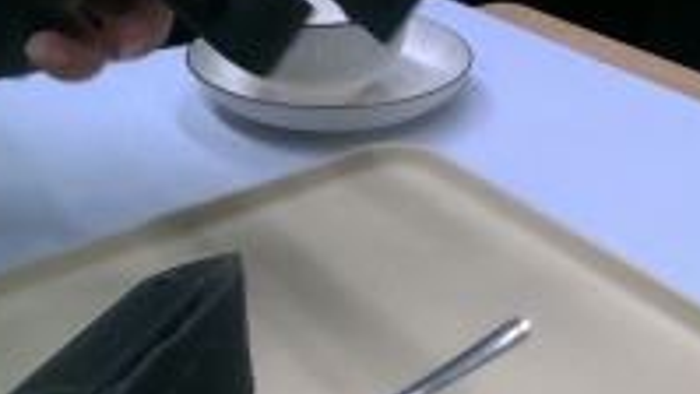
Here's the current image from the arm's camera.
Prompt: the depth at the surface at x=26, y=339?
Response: Maybe 12.5 inches.

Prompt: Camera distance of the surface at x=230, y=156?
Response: That's 17.7 inches.

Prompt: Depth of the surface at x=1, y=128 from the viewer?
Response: It's roughly 19.0 inches from the lens.

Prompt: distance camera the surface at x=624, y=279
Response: About 13.0 inches.

